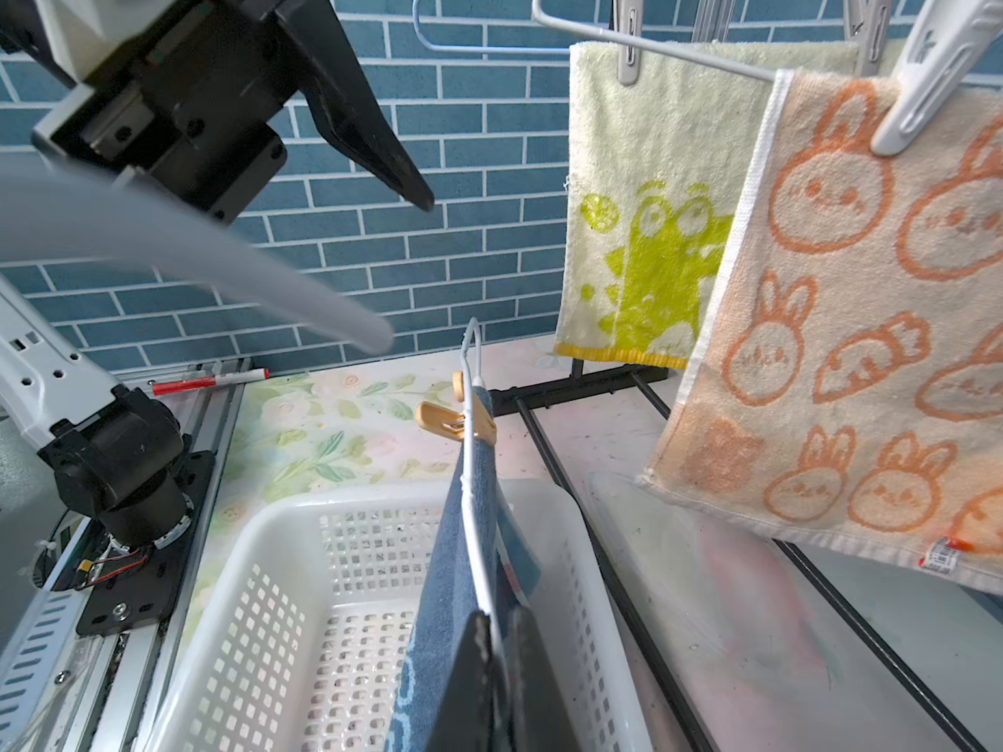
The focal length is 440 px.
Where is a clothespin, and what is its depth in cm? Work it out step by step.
Location: (968, 12)
Edge pixels: (909, 35), (969, 70)
Apparent span = sqrt((969 - 909)^2 + (70 - 35)^2) = 69 px
True span: about 2.5 cm
Distance = focal length * true span / apparent span = 440 * 2.5 / 69 = 15.9 cm
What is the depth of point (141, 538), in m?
0.42
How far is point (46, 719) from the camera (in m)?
0.33
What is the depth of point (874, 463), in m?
0.25
